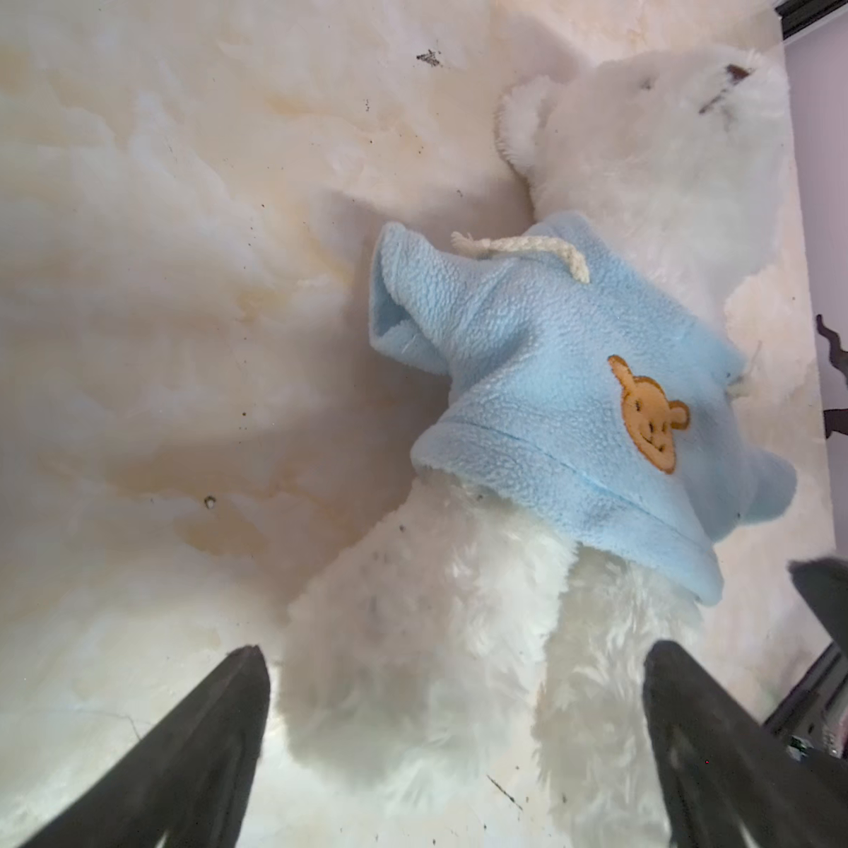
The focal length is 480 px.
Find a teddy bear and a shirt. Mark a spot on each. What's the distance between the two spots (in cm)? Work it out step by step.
Teddy bear: at (632, 168), depth ~ 19.2 cm
Shirt: at (516, 352), depth ~ 14.7 cm
Difference in the image plane ~ 9.1 cm
Depth difference = 19.2 - 14.7 = 4.5 cm
Distance = sqrt(difference in the image plane**2 + depth difference**2) = sqrt(9.1**2 + 4.5**2) = 10.2 cm
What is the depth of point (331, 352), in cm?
18.1
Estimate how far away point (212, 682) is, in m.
0.079
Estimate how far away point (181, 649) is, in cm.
14.3
